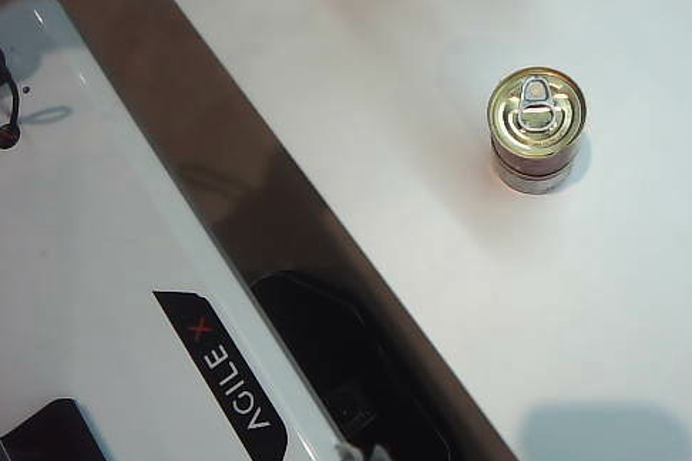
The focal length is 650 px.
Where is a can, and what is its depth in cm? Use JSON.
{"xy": [537, 107], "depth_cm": 36.0}
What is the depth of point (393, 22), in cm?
46.2
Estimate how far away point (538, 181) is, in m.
0.39
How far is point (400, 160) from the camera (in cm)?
43.6
